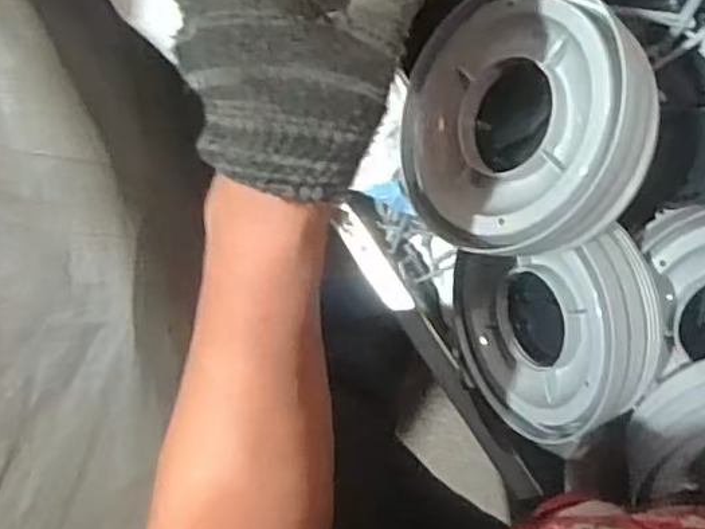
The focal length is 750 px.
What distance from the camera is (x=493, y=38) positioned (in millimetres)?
444

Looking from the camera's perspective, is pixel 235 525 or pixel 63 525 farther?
pixel 63 525

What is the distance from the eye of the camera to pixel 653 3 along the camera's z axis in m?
0.491

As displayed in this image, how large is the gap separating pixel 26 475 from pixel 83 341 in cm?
9.8

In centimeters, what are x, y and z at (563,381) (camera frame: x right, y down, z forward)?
(13.8, 7.7, 47.5)

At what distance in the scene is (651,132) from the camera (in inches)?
15.45

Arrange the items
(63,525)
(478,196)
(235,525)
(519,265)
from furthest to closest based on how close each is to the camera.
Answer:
1. (63,525)
2. (519,265)
3. (478,196)
4. (235,525)

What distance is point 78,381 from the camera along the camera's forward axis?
58.4 centimetres

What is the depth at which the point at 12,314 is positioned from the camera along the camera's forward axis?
1.747 feet

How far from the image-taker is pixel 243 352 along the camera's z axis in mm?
324

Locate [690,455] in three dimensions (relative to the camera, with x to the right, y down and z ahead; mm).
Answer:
(206, 117, 432)

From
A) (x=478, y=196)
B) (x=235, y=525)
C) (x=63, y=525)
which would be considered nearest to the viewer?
(x=235, y=525)

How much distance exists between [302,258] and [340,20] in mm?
95

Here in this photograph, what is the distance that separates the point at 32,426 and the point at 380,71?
15.49 inches

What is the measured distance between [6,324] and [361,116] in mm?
333

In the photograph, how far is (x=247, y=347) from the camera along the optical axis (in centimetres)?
32.4

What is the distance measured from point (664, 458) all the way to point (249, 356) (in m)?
0.268

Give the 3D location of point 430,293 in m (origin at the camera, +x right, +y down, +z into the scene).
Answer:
(0.065, 0.023, 0.599)

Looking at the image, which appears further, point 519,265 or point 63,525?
point 63,525

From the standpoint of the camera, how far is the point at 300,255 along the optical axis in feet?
1.027

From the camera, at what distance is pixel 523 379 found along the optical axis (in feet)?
1.680

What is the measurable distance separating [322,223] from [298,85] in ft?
0.192
